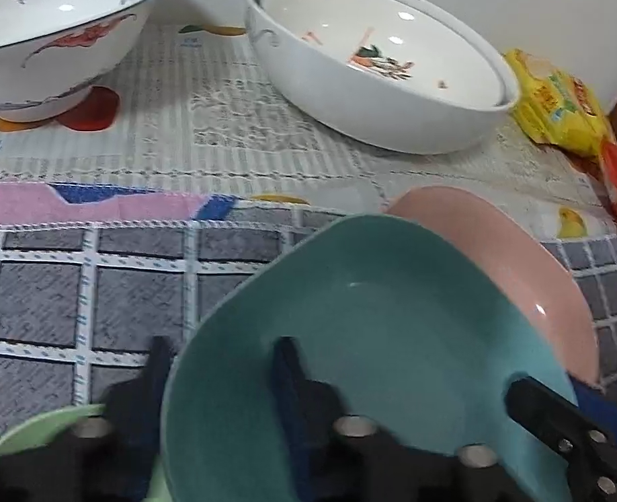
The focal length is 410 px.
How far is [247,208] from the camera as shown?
0.188 meters

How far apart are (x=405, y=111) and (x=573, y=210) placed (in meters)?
0.201

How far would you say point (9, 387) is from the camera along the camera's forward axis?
117 mm

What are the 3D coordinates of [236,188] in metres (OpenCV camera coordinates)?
(-0.037, -0.033, 0.211)

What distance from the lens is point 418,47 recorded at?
31.2cm

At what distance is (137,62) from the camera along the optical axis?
0.845 ft

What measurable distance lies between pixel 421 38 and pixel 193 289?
11.18 inches

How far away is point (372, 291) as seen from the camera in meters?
0.143

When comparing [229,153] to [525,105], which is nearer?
[229,153]

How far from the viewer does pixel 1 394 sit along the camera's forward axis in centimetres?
11.5

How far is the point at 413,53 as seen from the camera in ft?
1.033

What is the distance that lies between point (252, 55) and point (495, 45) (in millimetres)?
291

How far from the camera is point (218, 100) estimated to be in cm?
24.9

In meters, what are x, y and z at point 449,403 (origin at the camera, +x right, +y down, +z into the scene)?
(0.054, 0.054, 0.138)

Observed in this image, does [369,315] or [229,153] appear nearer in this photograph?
[369,315]

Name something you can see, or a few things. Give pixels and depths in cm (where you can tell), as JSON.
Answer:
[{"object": "bird-patterned bowl", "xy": [27, 26], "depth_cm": 21.6}, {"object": "teal plate", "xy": [376, 356], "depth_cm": 13.5}, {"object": "green plate", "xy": [40, 440]}]

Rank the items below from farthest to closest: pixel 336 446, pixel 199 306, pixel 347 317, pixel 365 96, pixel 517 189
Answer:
pixel 517 189 > pixel 365 96 > pixel 199 306 > pixel 347 317 > pixel 336 446

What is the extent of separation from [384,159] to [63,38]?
0.197 metres
